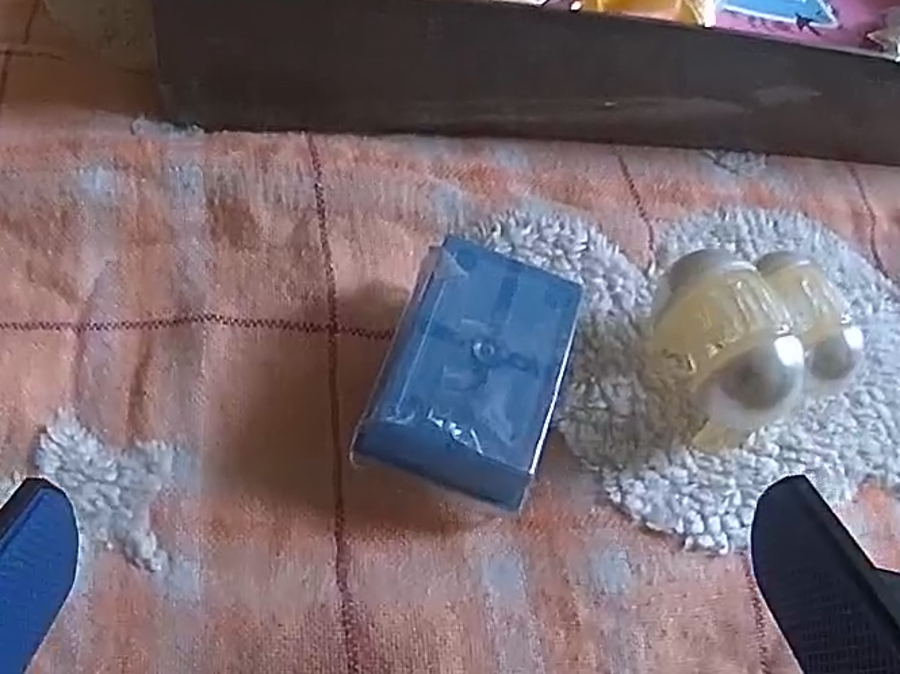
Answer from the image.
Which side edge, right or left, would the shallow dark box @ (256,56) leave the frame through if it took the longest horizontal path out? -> right
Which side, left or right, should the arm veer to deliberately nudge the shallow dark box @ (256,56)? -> left
